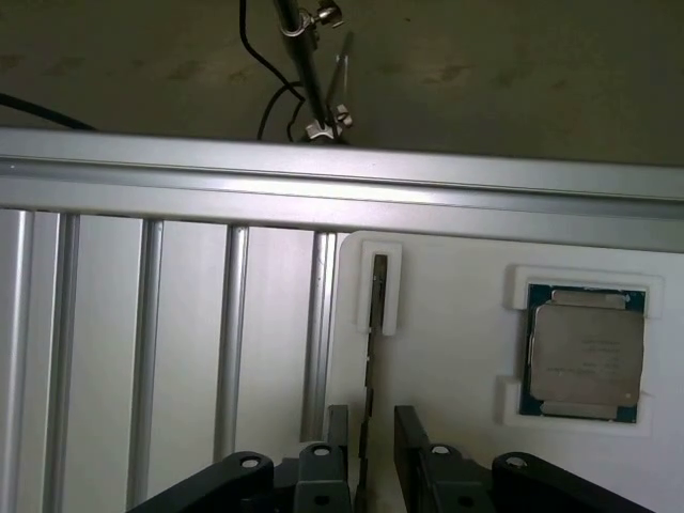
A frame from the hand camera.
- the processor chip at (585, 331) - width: 44mm
